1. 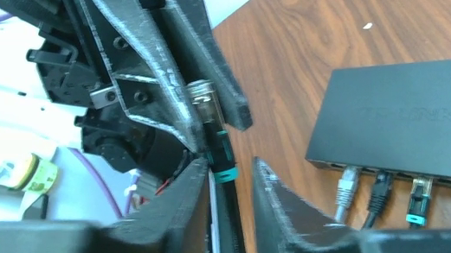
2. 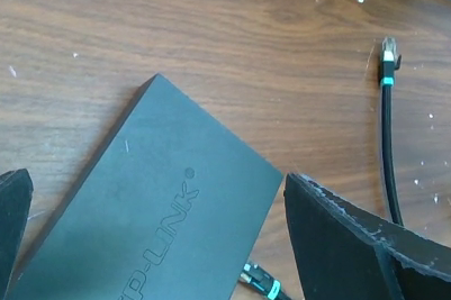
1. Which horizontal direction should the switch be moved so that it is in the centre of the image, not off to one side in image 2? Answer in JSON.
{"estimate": "right"}
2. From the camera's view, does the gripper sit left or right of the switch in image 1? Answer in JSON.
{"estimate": "left"}
